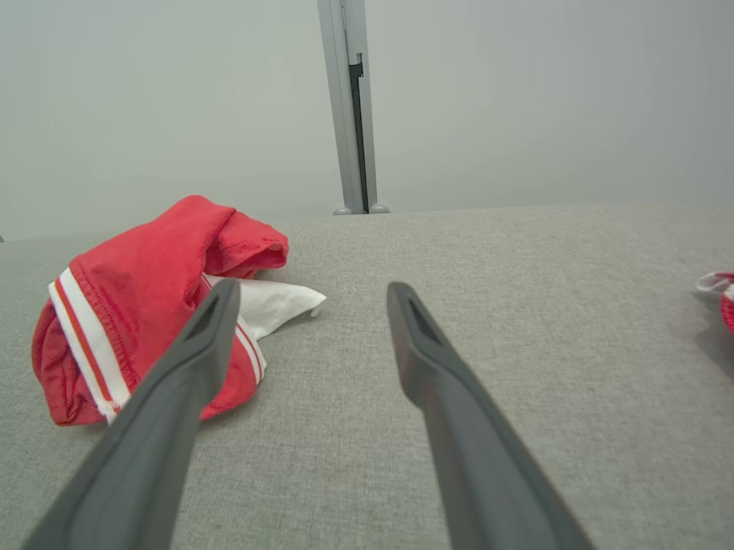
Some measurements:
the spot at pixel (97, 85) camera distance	62.4 cm.
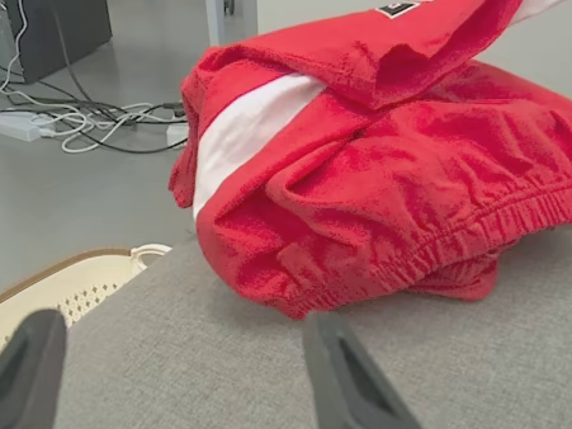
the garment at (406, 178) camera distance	25.3 cm.
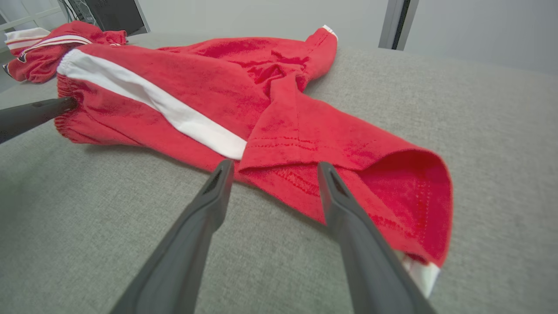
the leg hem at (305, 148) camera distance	13.0 cm.
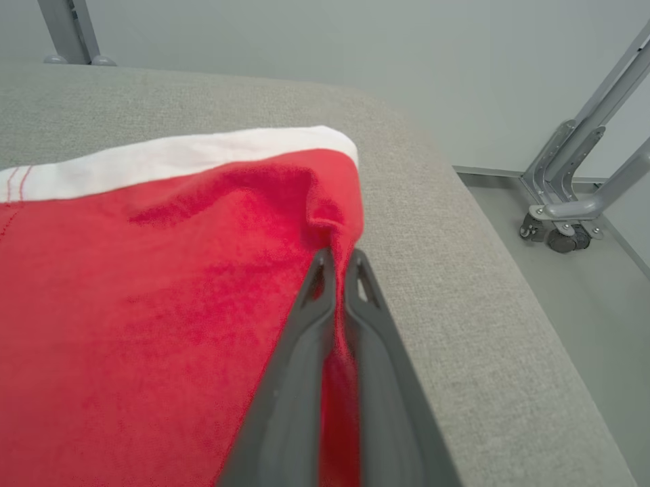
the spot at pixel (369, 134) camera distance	28.1 cm.
